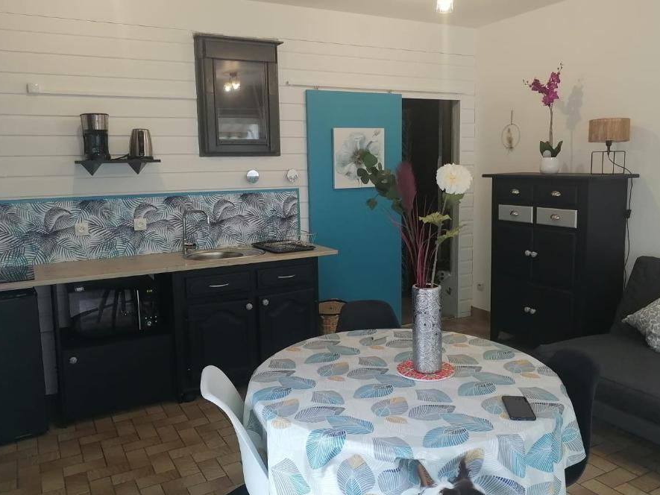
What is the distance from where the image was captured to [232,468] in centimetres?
293

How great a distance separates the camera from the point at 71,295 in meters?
3.50

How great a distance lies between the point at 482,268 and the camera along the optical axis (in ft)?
17.8

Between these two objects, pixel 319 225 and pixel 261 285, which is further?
pixel 319 225

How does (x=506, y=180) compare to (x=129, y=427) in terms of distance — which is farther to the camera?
(x=506, y=180)

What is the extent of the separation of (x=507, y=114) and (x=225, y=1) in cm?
250

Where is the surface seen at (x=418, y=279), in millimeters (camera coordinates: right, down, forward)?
(315, 113, 2086)

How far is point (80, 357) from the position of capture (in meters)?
3.37

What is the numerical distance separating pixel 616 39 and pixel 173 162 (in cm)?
320

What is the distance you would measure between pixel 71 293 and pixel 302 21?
2571 millimetres

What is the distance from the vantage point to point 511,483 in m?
1.63

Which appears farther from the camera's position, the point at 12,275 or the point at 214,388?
the point at 12,275

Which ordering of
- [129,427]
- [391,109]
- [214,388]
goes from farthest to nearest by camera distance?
1. [391,109]
2. [129,427]
3. [214,388]

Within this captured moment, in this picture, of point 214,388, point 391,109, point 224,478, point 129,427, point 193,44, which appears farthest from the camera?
point 391,109

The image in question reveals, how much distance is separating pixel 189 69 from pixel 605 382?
10.6 feet

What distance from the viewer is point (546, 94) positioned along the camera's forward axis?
4.25m

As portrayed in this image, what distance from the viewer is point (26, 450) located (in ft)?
10.3

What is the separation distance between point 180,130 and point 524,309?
9.18 feet

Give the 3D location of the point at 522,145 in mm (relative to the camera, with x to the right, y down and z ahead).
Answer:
(1611, -853, 4861)

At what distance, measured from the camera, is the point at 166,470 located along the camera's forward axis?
2919mm

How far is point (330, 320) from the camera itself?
435 cm

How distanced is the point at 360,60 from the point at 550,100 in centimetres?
150

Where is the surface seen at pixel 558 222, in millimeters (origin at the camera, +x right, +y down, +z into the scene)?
(1553, -170, 3960)
